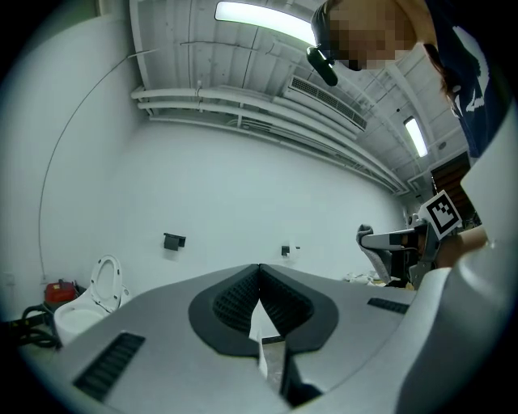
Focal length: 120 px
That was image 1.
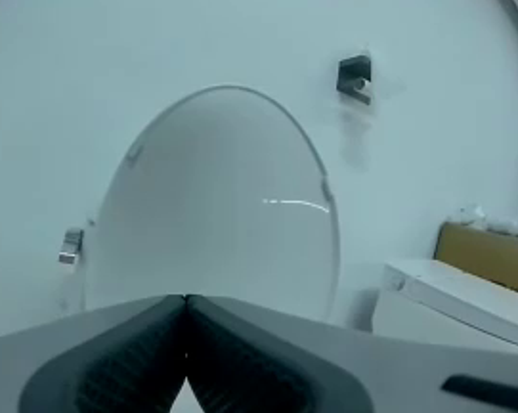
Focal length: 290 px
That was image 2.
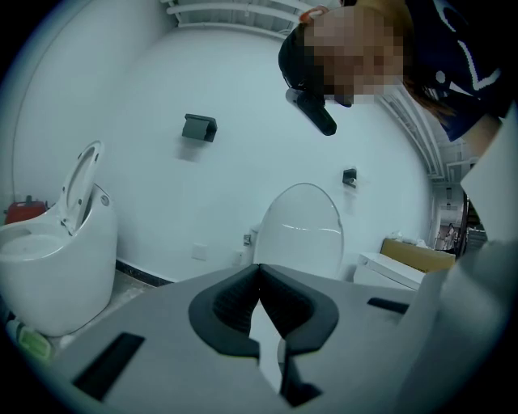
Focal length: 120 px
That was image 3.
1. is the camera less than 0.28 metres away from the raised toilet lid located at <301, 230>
No.
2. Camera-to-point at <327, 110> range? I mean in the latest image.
Maybe 0.86 metres.
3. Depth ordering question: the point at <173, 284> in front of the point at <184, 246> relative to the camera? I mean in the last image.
Yes.
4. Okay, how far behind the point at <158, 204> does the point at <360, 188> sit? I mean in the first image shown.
The gap is 1.09 metres.
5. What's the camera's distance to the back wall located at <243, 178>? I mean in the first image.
About 1.49 metres.
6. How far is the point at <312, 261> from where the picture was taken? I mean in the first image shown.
The camera is 1.41 metres from the point at <312, 261>.
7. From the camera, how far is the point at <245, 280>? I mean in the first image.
I'd estimate 0.08 metres.
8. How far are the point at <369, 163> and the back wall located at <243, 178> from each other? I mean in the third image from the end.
Estimated: 2.66 metres.
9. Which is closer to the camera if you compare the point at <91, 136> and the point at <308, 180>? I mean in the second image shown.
Looks like the point at <308, 180>.
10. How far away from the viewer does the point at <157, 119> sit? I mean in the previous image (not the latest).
Approximately 0.35 metres.
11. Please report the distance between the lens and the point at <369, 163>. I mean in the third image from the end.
Maybe 2.00 metres.
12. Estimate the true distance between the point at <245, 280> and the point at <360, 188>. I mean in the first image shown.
The distance is about 3.12 metres.
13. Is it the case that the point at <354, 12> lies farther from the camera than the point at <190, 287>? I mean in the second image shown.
Yes.
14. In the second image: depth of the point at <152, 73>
It's roughly 0.61 metres from the lens.
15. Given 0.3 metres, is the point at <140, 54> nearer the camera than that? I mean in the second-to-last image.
No.
